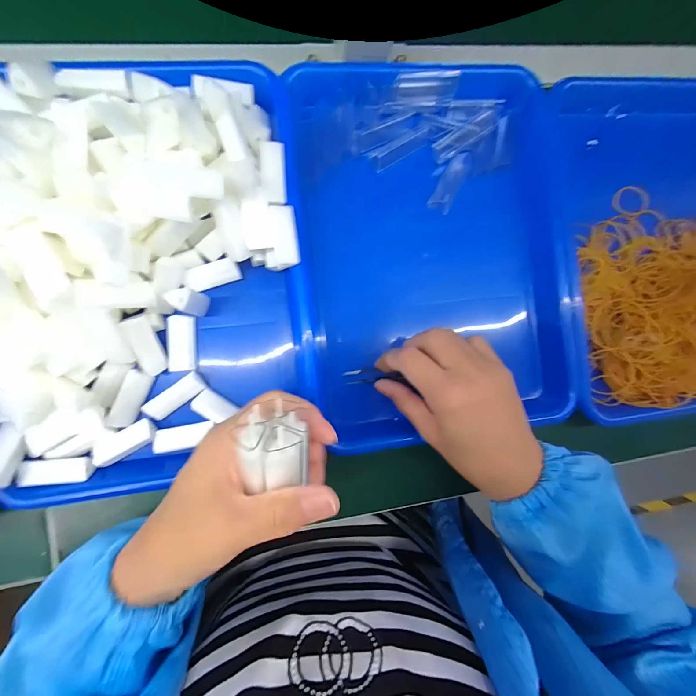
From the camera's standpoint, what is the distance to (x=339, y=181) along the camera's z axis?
287mm

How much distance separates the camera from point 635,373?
12.04 inches

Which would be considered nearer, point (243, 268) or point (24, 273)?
point (24, 273)

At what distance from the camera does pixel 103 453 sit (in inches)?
9.98

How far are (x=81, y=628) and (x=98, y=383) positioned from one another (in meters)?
0.155

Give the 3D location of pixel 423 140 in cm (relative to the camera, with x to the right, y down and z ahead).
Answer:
(7.1, -19.4, 29.4)

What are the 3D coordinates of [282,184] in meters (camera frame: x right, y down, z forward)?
(-0.053, -0.131, 0.252)

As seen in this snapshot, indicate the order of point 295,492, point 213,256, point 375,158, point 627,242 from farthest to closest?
point 627,242
point 375,158
point 213,256
point 295,492

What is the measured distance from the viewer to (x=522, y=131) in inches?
11.81

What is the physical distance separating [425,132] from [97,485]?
0.416 meters

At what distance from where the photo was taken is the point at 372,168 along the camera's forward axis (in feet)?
0.958

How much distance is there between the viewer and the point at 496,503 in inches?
8.90

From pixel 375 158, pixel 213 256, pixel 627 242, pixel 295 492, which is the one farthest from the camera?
pixel 627 242

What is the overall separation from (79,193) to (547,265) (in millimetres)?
369

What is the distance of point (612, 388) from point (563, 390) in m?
0.068

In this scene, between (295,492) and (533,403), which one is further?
(533,403)

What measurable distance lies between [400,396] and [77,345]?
24.2cm

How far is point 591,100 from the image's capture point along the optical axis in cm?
30.8

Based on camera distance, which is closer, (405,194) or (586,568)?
(586,568)

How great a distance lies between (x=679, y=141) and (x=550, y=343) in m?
0.255

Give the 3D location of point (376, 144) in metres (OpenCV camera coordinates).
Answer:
(0.026, -0.186, 0.289)

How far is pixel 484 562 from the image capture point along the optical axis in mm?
270

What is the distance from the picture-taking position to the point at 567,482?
0.685 ft
